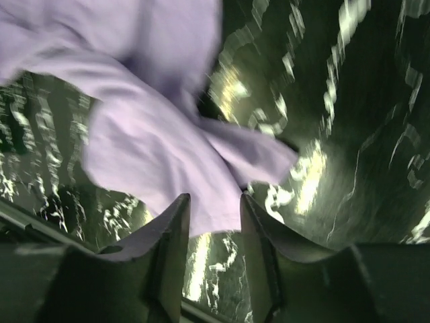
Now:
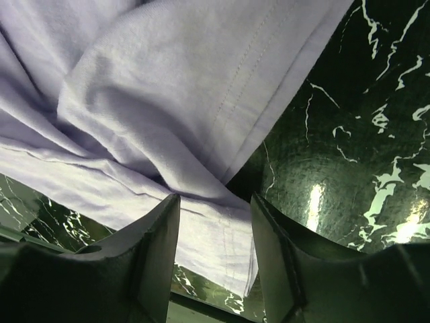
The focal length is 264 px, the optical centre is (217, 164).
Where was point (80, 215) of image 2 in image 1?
[136, 204]
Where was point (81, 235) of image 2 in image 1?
[120, 226]
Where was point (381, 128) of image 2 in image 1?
out of view
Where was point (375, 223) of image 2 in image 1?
[420, 236]
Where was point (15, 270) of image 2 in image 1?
on the gripper
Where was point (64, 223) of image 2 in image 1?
[108, 211]
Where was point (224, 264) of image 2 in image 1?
hidden
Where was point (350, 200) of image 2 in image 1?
[406, 215]
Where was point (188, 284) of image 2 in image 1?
[214, 292]
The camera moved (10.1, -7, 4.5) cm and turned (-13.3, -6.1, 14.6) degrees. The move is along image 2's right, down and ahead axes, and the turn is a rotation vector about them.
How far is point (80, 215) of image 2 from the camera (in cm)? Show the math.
In image 1: (136, 204)
Lens distortion: small
With the camera's turn undone = (136, 204) rotated by (13.3, 6.1, -14.6) degrees = (171, 158)
Parallax in x = 171 - 80 = 91 px
Pixels from centre = 171 - 217 = -46 px
Depth = (focal length * move right - pixels from centre * move ahead) / parallax = (264 * 10.1 - (-46) * 4.5) / 91 = (2666.4 - (-207)) / 91 = 2873.4 / 91 = 31.6 cm
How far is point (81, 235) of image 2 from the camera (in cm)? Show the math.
In image 1: (120, 226)
Lens distortion: small
With the camera's turn undone = (120, 226) rotated by (13.3, 6.1, -14.6) degrees = (163, 181)
Parallax in x = 163 - 81 = 82 px
Pixels from centre = 163 - 217 = -54 px
Depth = (focal length * move right - pixels from centre * move ahead) / parallax = (264 * 10.1 - (-54) * 4.5) / 82 = (2666.4 - (-243)) / 82 = 2909.4 / 82 = 35.5 cm
